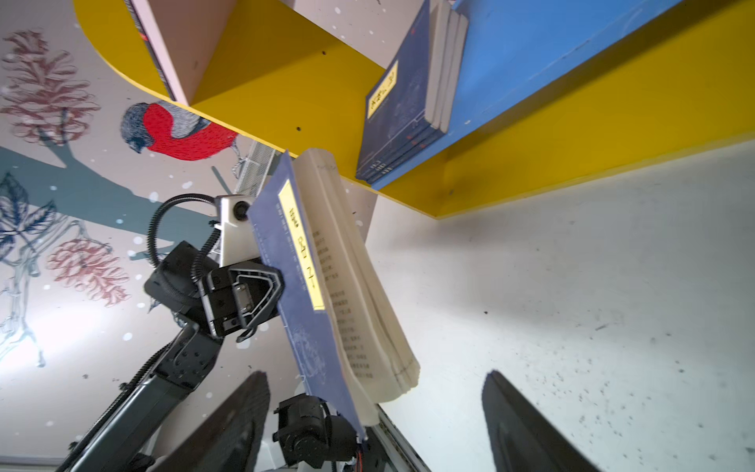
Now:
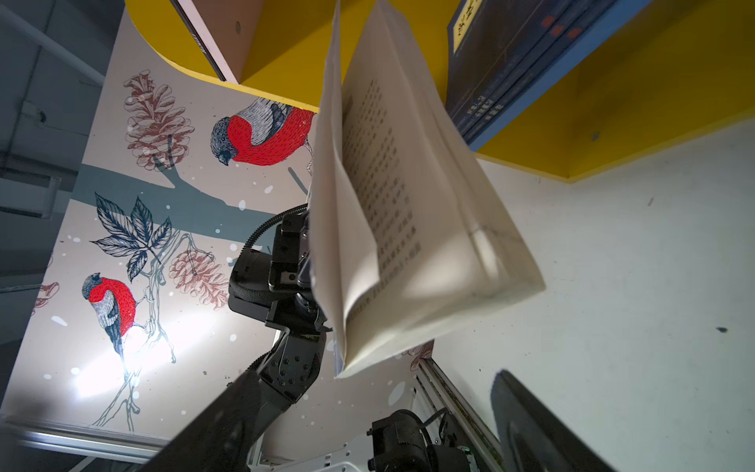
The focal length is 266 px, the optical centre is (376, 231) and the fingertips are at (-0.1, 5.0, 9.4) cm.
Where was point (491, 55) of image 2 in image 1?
[384, 138]
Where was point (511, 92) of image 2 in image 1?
[395, 163]
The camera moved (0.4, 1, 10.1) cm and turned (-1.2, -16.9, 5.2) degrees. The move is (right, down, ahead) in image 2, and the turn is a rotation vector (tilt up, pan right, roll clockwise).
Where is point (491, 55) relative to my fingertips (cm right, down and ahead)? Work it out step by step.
In image 1: (384, 138)
Lens distortion: small
Without the rotation = (384, 138) rotated by (1.2, 16.9, -5.2) degrees = (456, 123)
Shift in y = 123 − 55 = 68 px
Pixels from centre = 123 − 231 = -108 px
Depth = (focal length × move down − pixels from centre × move ahead) / shift = (266 × 1 − (-108) × 10.1) / 68 = (266 − (-1090.8)) / 68 = 1356.8 / 68 = 20.0 cm
Right of the camera ≈ 8.7 cm
Down from the camera ≈ -12.4 cm
Offset = (right, down, depth) − fingertips = (8.7, -12.4, 20.0) − (-0.1, 5.0, 9.4) = (8.8, -17.4, 10.6) cm
Between the fingers? no
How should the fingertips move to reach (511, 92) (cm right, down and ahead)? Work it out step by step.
In image 1: (395, 163)
Lens distortion: small
Without the rotation = (395, 163) rotated by (1.2, 16.9, -5.2) degrees = (471, 147)
Shift in y = 147 − 92 = 55 px
Pixels from centre = 147 − 231 = -84 px
Depth = (focal length × move down − pixels from centre × move ahead) / shift = (266 × 1 − (-84) × 10.1) / 55 = (266 − (-848.4)) / 55 = 1114.4 / 55 = 20.3 cm
Right of the camera ≈ 10.4 cm
Down from the camera ≈ -9.9 cm
Offset = (right, down, depth) − fingertips = (10.4, -9.9, 20.3) − (-0.1, 5.0, 9.4) = (10.5, -14.9, 10.9) cm
Between the fingers? no
